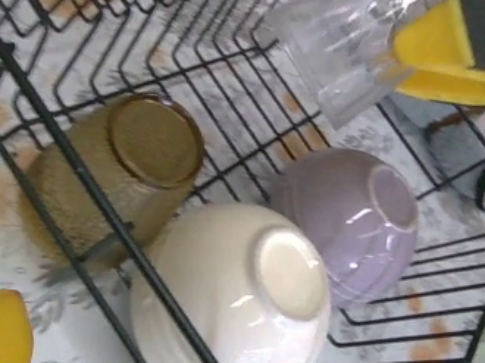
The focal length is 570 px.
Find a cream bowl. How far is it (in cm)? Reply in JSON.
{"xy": [241, 271], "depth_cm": 27.6}
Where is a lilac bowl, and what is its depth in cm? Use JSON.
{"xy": [353, 205], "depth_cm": 36.4}
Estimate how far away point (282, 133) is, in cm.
49.0
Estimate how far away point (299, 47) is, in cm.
27.3
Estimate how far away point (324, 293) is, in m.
0.301
